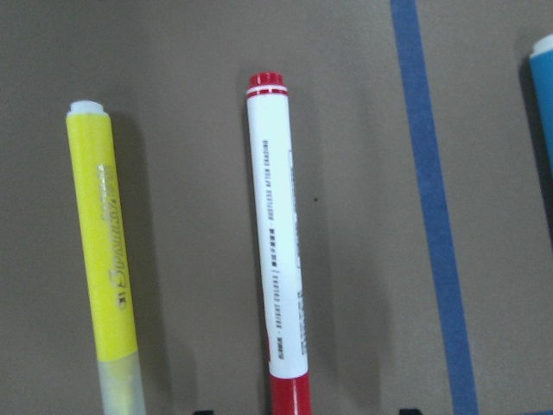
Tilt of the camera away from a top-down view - 2°
